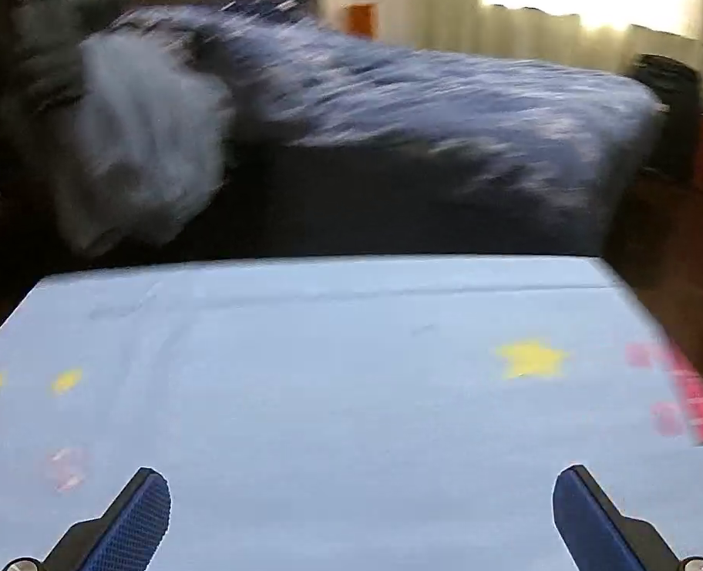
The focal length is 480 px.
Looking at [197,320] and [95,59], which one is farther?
[95,59]

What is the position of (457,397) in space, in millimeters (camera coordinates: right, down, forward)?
(64, 66, 273)

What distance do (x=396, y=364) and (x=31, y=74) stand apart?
24.86 inches

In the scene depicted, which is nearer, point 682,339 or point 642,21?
point 682,339

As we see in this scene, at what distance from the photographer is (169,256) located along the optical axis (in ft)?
2.629

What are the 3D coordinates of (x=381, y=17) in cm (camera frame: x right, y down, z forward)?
(22.4, -208.3, 322.5)

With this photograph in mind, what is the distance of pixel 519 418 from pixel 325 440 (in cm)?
11.4

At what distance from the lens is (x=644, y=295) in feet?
4.279

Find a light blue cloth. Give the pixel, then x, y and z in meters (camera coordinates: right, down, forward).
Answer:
(336,393), at (-0.009, 0.065, 0.278)

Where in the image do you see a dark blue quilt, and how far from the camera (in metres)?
(428, 115), 0.701 metres

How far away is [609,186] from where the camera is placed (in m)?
0.707

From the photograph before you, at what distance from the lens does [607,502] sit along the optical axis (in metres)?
0.083

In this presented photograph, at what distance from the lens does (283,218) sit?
2.832 feet

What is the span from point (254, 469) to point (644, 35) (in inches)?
126.72

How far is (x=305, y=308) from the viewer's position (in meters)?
0.358

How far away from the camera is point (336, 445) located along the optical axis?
24.4 centimetres

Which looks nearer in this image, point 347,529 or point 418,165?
point 347,529

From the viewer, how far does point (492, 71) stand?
1.437m

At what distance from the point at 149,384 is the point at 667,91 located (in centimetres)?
288.2
